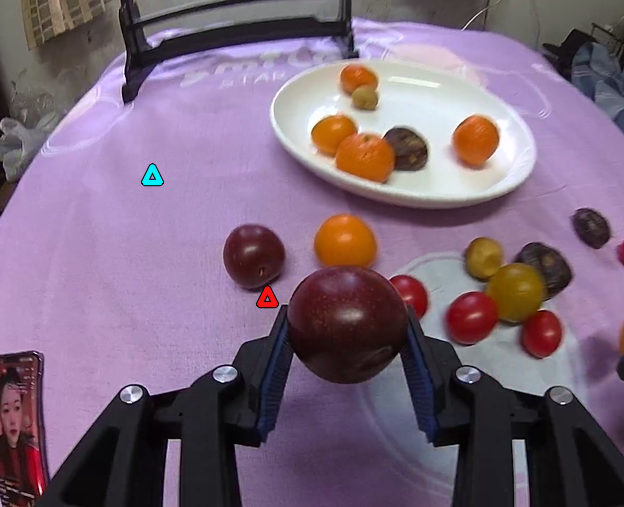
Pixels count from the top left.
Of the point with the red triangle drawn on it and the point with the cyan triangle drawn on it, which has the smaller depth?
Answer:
the point with the red triangle drawn on it
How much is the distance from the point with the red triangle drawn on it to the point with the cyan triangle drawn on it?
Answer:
17.4 cm
